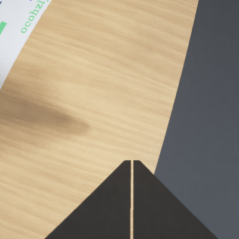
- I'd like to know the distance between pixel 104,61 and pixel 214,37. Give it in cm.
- 8.6 centimetres
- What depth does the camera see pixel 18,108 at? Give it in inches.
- 6.1 inches
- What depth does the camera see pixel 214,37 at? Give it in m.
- 0.168 metres
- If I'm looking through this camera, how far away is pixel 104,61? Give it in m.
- 0.161 metres
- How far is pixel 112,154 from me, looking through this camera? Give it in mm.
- 156 millimetres
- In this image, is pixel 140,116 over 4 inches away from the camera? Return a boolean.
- true
